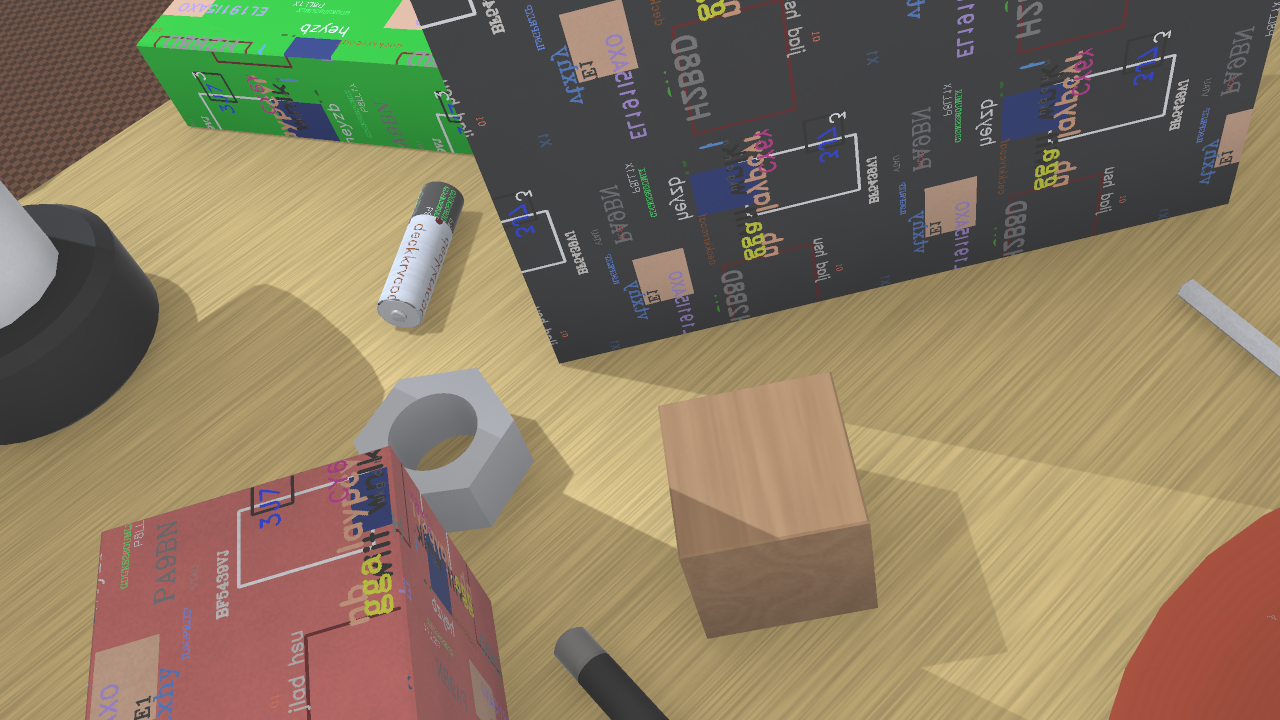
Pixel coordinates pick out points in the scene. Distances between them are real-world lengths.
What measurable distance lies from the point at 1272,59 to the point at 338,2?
0.304 m

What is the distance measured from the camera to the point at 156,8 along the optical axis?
201.6cm

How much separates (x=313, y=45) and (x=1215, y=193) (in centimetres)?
28.4

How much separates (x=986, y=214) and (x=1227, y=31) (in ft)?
0.235

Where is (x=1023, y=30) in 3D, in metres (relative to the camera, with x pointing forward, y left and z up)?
(0.279, -0.089, 0.077)

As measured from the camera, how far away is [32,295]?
355mm

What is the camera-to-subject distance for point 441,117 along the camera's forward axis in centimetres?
40.2

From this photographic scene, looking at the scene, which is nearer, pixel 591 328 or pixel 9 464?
pixel 591 328

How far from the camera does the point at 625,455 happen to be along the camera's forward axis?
324 mm

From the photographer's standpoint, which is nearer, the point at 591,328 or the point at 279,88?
the point at 591,328

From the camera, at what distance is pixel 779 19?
10.50 inches

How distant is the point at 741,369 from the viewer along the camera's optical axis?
0.334 m

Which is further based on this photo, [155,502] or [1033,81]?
[155,502]

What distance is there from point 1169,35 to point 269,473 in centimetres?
26.4

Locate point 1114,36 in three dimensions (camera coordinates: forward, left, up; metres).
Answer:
(0.284, -0.112, 0.077)

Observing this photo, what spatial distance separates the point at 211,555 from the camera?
0.786 ft

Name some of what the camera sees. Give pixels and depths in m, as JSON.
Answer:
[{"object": "block", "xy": [768, 506], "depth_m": 0.259}, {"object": "nut", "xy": [443, 418], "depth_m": 0.333}]

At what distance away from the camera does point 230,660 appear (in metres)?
0.224
